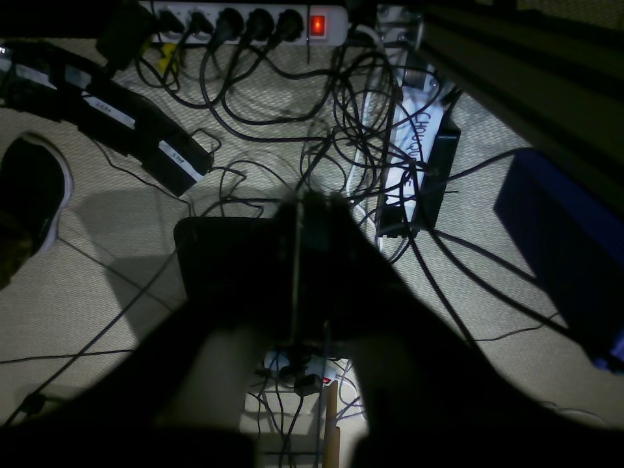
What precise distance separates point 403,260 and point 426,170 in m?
0.245

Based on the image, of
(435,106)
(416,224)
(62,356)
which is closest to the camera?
(435,106)

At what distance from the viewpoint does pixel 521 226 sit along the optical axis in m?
0.200

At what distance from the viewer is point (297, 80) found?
628mm

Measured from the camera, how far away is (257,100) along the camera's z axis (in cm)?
65.3

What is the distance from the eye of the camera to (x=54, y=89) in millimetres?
614

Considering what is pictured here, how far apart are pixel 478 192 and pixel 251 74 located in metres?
0.507

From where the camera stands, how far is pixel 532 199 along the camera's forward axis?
0.196 meters

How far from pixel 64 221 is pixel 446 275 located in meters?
0.916

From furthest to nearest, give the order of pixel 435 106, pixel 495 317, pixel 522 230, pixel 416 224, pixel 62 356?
pixel 62 356 > pixel 495 317 > pixel 416 224 > pixel 435 106 > pixel 522 230

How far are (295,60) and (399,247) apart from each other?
455 millimetres

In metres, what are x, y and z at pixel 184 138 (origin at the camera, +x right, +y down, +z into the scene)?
(-0.247, -0.185, 0.687)

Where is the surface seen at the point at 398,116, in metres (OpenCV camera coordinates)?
(0.153, -0.208, 0.623)

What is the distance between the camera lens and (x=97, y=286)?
919mm

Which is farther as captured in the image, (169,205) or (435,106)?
(169,205)

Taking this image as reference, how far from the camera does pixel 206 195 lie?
2.513ft

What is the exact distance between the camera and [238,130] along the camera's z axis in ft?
2.251

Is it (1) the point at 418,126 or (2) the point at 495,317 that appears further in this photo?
(2) the point at 495,317

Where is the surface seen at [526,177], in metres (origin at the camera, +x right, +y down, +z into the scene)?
(0.125, -0.033, 0.204)

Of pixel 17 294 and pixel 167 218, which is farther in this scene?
pixel 17 294

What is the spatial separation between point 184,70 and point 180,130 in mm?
108

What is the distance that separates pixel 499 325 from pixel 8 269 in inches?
43.83

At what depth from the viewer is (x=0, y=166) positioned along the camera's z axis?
0.740 metres
